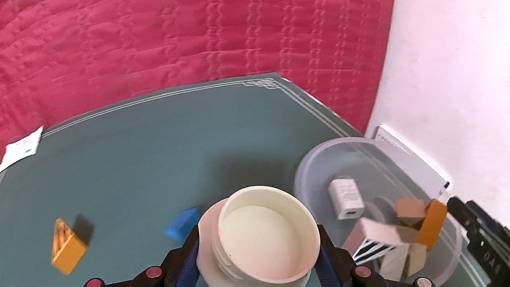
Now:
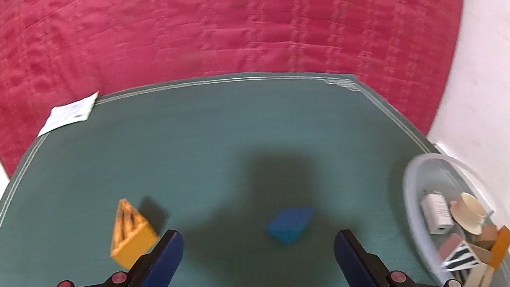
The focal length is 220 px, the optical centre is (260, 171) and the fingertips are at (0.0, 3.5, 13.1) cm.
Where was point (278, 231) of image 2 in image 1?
[174, 231]
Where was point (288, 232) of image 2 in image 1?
[181, 231]
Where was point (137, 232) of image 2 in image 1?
[67, 243]
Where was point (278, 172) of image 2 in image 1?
[183, 178]
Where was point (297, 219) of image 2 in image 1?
[190, 219]
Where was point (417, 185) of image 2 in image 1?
[320, 172]
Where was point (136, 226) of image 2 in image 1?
[66, 239]
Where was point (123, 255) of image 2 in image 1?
[59, 262]
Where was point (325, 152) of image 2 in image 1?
[233, 153]
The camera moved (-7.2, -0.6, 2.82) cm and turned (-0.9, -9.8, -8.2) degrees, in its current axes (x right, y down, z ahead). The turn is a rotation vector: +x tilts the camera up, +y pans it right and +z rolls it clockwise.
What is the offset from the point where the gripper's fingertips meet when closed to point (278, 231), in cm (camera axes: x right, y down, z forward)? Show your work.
Match in image 1: (174, 231)
Lens distortion: too large to triangulate
Depth ~ 18.1 cm
Right of the camera ~ 1.6 cm
Down from the camera ~ 5.1 cm
Offset = (right, down, depth) - fingertips = (1.6, 5.1, 18.1) - (0.0, 3.5, 13.1) = (1.6, 1.6, 5.0) cm
Between the fingers? no
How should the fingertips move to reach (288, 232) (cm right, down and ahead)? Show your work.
Match in image 1: (181, 231)
Lens distortion: too large to triangulate
Depth ~ 17.8 cm
Right of the camera ~ 2.3 cm
Down from the camera ~ 5.1 cm
Offset = (right, down, depth) - fingertips = (2.3, 5.1, 17.8) - (0.0, 3.5, 13.1) = (2.3, 1.6, 4.7) cm
Between the fingers? no
